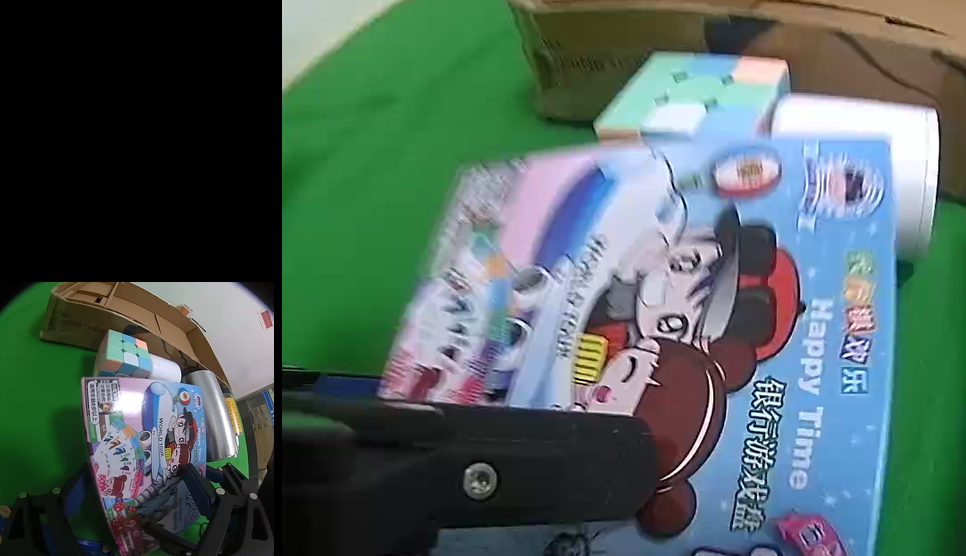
[INFO] depth margin the point at (837, 75) over the point at (893, 548): 0.08 m.
[INFO] the point at (283, 304)/the point at (545, 233) closer to camera: The point at (545, 233).
[INFO] depth to the point at (771, 312): 0.12 m.
[INFO] the point at (767, 388)-the point at (298, 289) closer to camera: The point at (767, 388).
